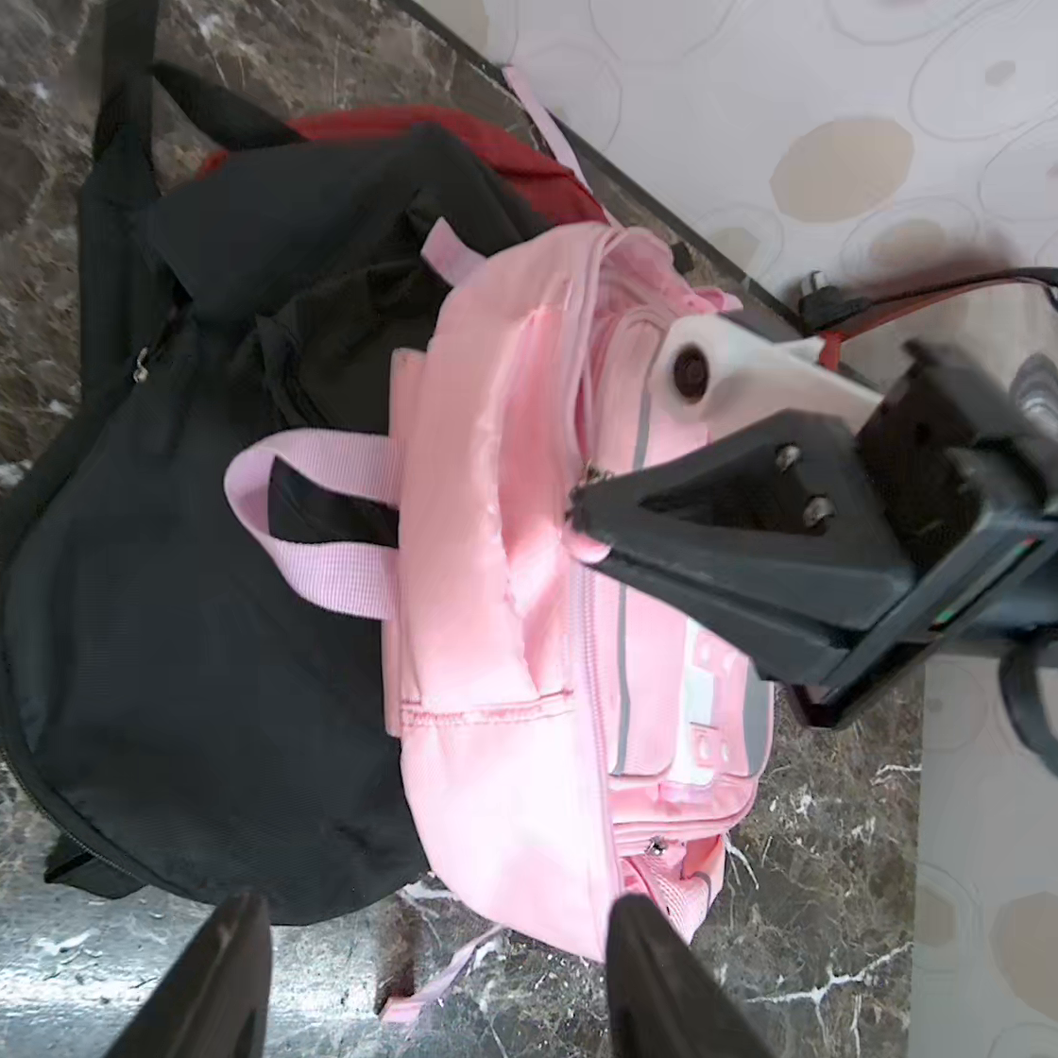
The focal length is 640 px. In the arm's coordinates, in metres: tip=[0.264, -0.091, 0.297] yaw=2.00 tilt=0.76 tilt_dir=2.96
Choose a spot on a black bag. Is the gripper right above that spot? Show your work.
Black bag: at (173, 698)
Going straight down, the gripper lands at: (201, 744)
Offset right in the image: about -0.013 m
Offset up in the image: about 0.020 m
Image right, in the arm's axes = (cos(yaw), sin(yaw)) = (cos(2.00), sin(2.00)) = (-0.416, 0.909)
Image up, in the arm's axes = (-sin(yaw), cos(yaw)) = (-0.909, -0.416)
Move = offset right * image right + offset up * image up = -0.013 * (-0.416, 0.909) + 0.020 * (-0.909, -0.416) = (-0.013, -0.020) m
Goal = tip + move = (0.264, -0.091) + (-0.013, -0.020) = (0.251, -0.111) m
Length of the move = sqrt((-0.013)^2 + (-0.020)^2) = 0.024 m
Lined up (within 0.02 m)? 0.024 >= 0.02, so no
